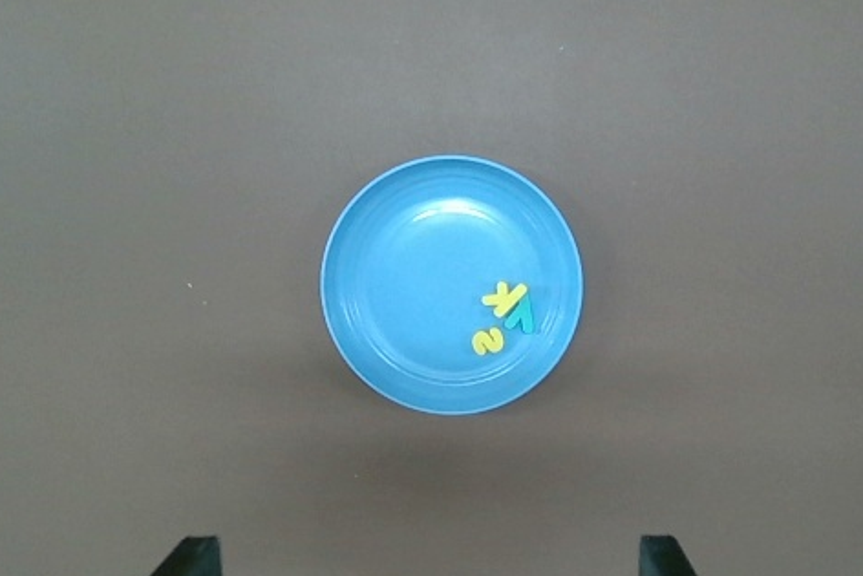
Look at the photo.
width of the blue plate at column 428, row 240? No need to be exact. 20 cm
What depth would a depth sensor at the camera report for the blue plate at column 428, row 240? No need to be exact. 55 cm
